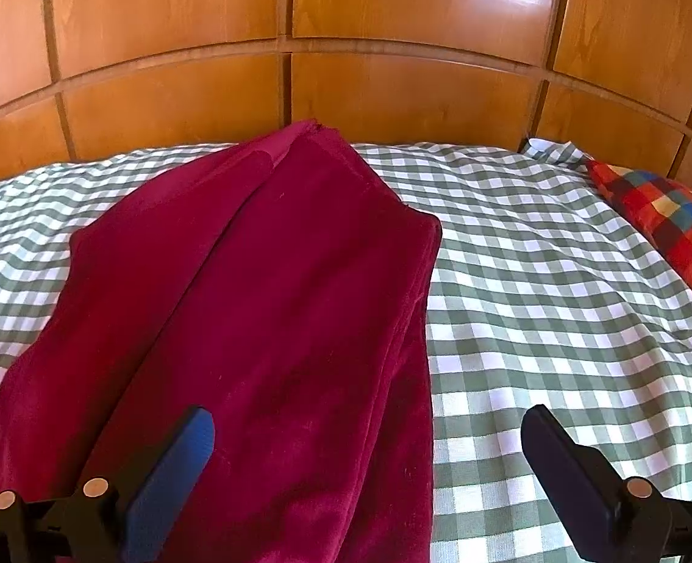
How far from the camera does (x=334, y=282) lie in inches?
9.00

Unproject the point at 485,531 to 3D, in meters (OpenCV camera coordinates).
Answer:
(0.066, 0.121, 0.143)

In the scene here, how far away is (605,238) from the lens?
351 millimetres

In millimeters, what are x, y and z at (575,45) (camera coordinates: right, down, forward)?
(354, -384, 426)

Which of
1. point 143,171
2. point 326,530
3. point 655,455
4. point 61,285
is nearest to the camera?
point 326,530

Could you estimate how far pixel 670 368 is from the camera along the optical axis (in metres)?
0.207

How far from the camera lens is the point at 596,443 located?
6.92 inches

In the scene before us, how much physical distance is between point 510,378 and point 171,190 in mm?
292

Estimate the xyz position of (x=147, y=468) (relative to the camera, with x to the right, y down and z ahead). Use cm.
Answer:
(-4.8, 4.3, 7.2)

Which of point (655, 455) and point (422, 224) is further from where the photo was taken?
point (422, 224)

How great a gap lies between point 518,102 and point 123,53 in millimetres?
624

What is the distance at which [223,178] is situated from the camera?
0.800 ft

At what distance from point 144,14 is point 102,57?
3.85 inches

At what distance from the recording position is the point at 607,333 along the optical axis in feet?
0.813

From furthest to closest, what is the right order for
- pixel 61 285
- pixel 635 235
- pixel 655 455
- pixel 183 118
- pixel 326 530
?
1. pixel 183 118
2. pixel 635 235
3. pixel 61 285
4. pixel 655 455
5. pixel 326 530

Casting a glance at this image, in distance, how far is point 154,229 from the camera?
0.721 feet

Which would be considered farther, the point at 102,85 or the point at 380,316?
the point at 102,85

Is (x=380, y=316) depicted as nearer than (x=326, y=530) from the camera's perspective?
No

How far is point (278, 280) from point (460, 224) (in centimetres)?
20.4

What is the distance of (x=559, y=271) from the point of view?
0.304 metres

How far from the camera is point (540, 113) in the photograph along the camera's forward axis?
51.9 cm

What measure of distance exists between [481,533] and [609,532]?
0.117 meters

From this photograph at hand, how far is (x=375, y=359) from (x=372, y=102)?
450 millimetres
